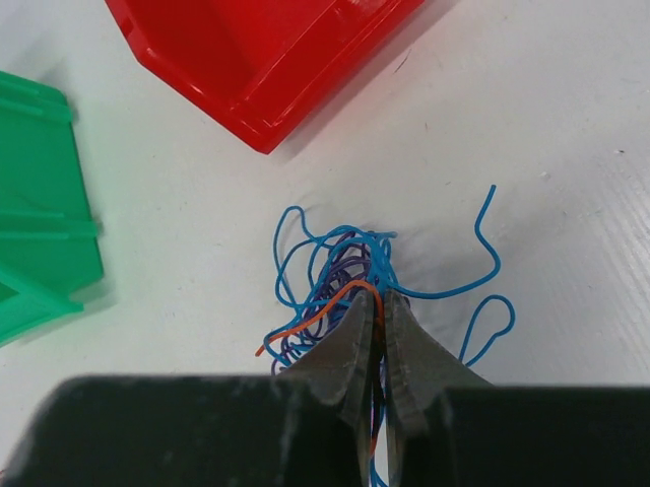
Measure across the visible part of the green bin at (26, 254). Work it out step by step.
Actual size ≈ 16.7 cm
Edges: (27, 80), (27, 330)
Apparent size = 330 − 80 = 250 px
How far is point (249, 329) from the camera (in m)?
0.257
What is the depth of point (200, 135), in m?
0.275
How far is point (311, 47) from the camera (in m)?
0.193
